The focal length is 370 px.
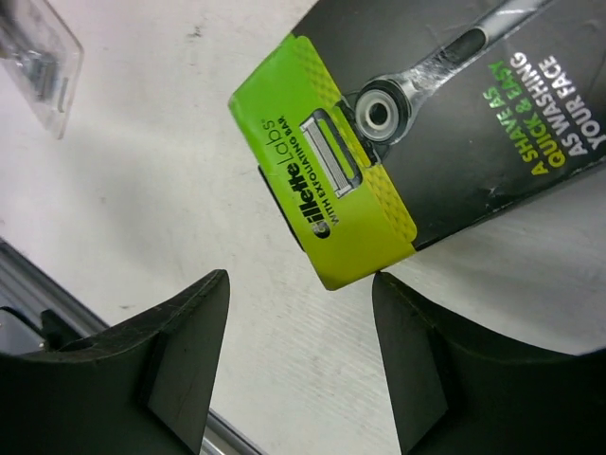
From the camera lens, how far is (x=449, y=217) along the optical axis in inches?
4.79

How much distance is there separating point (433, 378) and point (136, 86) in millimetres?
293

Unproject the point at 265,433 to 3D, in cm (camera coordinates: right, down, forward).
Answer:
(-2.7, 15.7, 28.0)

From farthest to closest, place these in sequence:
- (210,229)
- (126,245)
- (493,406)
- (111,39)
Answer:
(126,245)
(111,39)
(210,229)
(493,406)

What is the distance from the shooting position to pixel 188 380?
101 millimetres

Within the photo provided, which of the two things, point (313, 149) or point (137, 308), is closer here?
point (313, 149)

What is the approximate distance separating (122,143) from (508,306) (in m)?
0.302

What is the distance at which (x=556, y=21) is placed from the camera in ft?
0.314

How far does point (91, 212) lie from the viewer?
36.3 cm

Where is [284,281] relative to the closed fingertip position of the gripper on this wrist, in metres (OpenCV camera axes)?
(-0.008, 0.016, 0.090)

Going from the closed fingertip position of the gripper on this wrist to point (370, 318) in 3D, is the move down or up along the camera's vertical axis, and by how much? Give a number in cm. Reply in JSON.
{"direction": "down", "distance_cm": 3.3}

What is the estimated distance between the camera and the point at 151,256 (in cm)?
31.9

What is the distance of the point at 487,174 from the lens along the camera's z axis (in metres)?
0.112

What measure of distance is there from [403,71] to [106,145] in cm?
29.0

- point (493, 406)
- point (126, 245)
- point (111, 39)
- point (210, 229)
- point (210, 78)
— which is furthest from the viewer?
point (126, 245)

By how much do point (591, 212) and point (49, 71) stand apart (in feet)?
1.399

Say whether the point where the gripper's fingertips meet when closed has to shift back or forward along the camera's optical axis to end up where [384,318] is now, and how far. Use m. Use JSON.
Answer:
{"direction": "back", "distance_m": 0.023}

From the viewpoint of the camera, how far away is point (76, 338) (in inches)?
16.97

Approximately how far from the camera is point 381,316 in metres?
0.134

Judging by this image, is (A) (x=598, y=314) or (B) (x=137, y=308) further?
(B) (x=137, y=308)

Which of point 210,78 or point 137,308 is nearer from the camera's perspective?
point 210,78

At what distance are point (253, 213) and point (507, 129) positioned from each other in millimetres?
164

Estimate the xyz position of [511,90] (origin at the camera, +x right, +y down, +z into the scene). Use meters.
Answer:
(0.060, -0.038, 0.104)

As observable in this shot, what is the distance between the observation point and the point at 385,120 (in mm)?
127

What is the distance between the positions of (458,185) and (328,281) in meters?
0.064

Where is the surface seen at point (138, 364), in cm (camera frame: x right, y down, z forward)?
(-3.1, 2.7, 7.2)

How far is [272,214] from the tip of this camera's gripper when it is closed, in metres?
0.090
